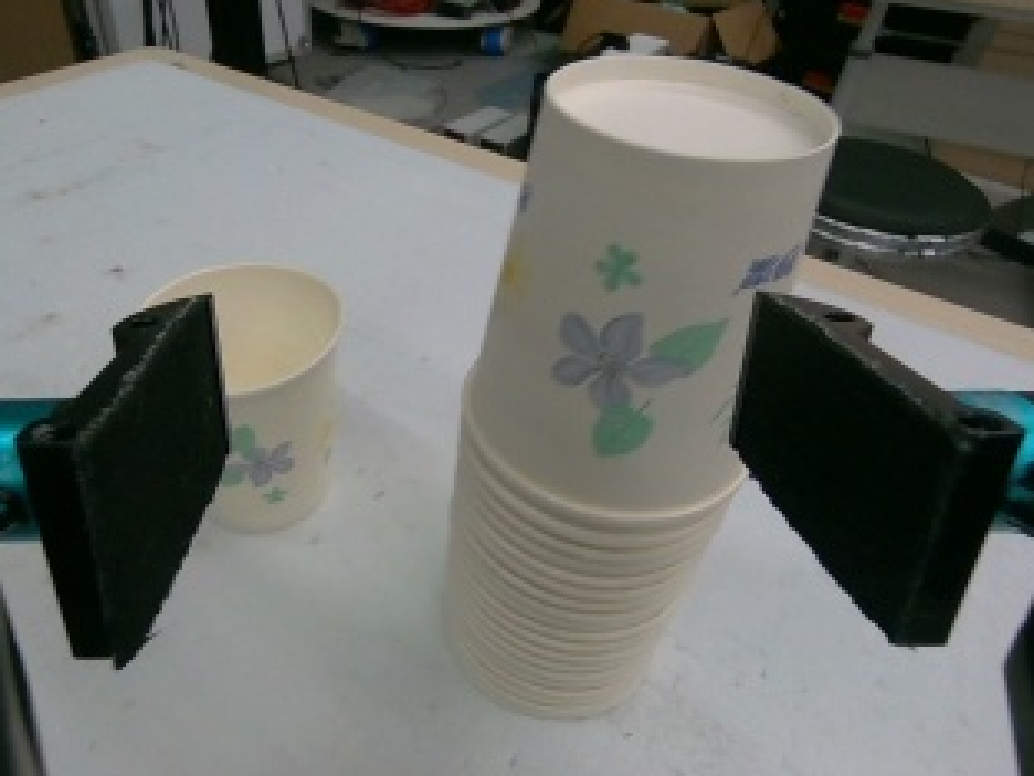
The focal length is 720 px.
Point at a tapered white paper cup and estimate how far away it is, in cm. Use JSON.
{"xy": [684, 144], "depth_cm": 12.8}
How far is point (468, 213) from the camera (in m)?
0.471
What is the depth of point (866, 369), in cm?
7.8
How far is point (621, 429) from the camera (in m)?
0.146
